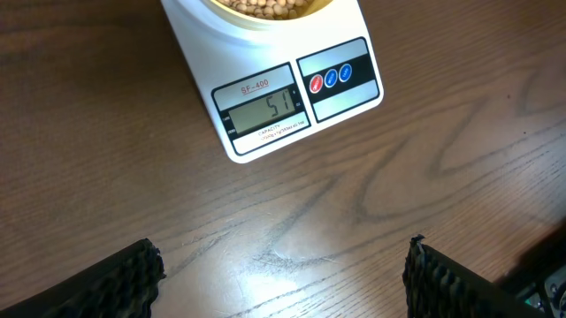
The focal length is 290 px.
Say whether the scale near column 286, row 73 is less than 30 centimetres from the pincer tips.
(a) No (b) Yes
b

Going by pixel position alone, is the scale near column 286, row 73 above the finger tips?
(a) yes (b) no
a

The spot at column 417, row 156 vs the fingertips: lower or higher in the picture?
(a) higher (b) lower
a

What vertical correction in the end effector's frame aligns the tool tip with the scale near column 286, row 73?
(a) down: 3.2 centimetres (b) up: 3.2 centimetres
b

